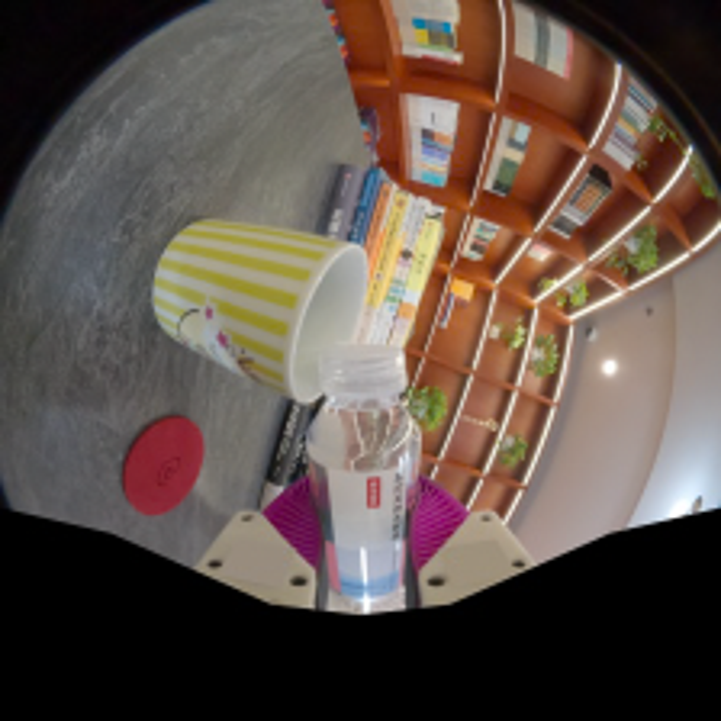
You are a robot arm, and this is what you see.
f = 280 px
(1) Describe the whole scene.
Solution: A gripper holds a clear bottle with its mouth at the rim of a yellow-and-white striped cup on a grey table. A red disc and a row of books are also on the table. Behind them is a large lit wooden shelf with books and green plants, and the view is tilted and curved by a wide lens.
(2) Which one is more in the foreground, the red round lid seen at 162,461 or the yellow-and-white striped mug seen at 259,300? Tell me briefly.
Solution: The yellow-and-white striped mug is the nearer one.
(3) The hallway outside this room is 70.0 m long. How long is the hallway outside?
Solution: 70.0 m
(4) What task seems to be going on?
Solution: Pouring from a bottle into a cup
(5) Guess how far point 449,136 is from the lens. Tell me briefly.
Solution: It's about 101.8 cm away.
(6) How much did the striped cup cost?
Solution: Can't tell from the photo
